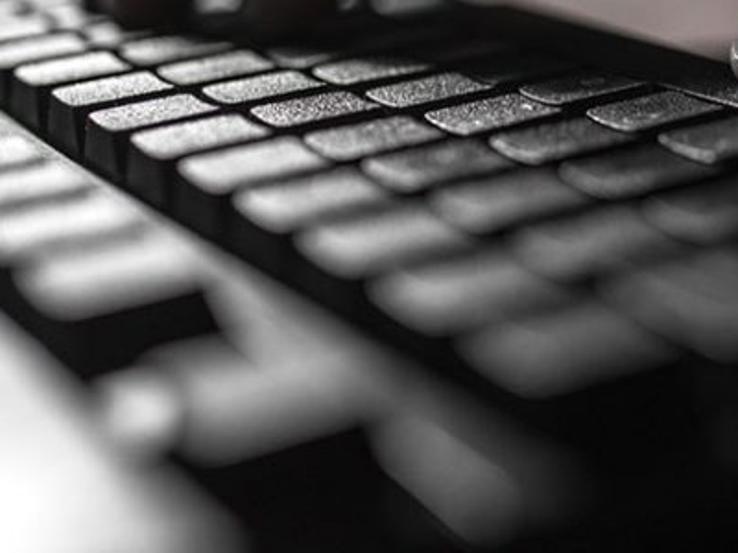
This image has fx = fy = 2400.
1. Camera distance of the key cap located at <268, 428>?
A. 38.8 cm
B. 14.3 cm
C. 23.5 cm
B
